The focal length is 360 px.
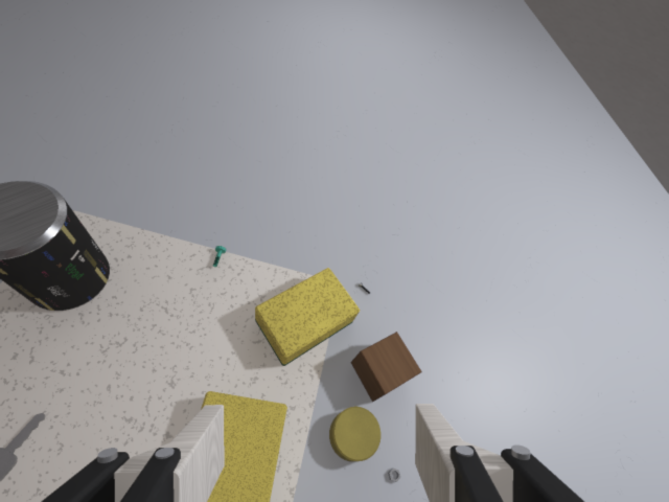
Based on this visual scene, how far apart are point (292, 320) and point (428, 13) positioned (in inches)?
30.65

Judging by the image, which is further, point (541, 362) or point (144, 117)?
point (144, 117)

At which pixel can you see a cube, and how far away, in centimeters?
(385, 366), 33.9 centimeters

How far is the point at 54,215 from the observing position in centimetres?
28.5

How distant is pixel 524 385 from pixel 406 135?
15.23 inches

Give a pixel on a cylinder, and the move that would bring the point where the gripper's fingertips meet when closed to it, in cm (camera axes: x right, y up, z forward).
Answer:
(354, 434), offset (2.3, -9.6, 19.1)

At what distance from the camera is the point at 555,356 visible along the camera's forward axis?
16.75 inches

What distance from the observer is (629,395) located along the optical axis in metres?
0.417

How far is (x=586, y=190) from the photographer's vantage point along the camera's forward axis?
588 millimetres

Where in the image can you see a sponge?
(248, 447)

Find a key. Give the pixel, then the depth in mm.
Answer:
(15, 443), 294 mm

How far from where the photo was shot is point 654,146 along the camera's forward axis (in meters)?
2.006

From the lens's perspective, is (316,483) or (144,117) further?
(144,117)

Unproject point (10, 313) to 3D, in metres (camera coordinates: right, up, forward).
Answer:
(-0.306, -0.059, 0.345)

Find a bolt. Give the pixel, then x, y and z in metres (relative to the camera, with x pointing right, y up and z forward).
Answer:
(220, 252), at (-0.128, -0.002, 0.407)

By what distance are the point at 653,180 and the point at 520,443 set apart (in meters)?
0.555

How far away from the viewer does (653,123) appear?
2.128 meters

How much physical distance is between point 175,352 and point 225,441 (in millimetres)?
102

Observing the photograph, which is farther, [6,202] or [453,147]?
[453,147]

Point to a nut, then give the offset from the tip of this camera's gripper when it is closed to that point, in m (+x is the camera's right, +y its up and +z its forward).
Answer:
(397, 473), offset (0.063, -0.135, 0.199)

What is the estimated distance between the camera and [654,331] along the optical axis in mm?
470

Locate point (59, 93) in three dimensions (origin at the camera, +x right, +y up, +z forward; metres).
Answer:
(-0.373, 0.213, 0.494)

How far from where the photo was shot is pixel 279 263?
0.423 metres
